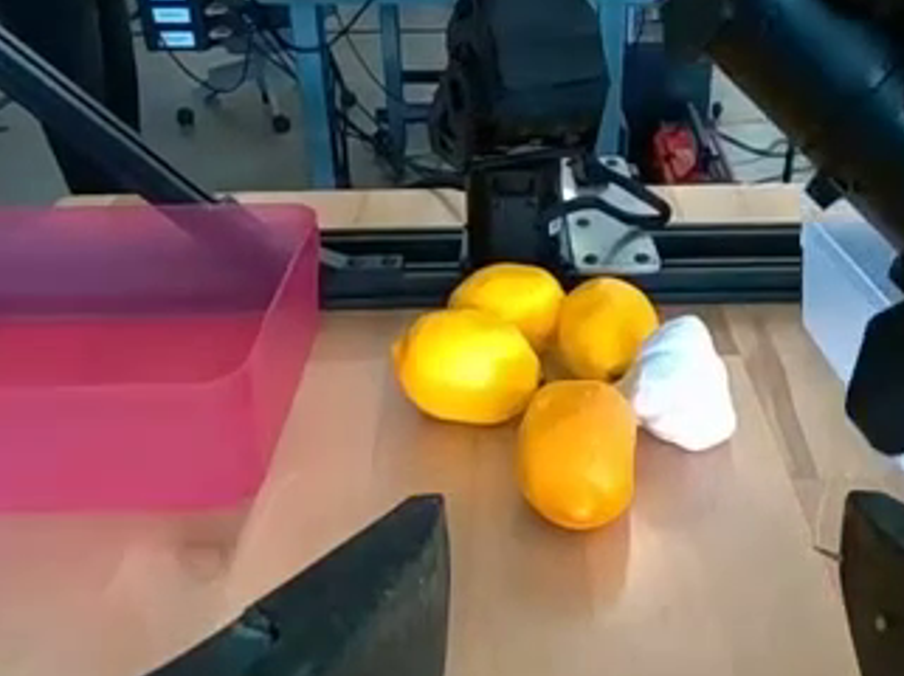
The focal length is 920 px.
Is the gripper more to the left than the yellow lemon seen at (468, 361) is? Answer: No
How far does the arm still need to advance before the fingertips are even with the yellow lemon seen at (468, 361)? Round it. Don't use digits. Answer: Thirty-one centimetres
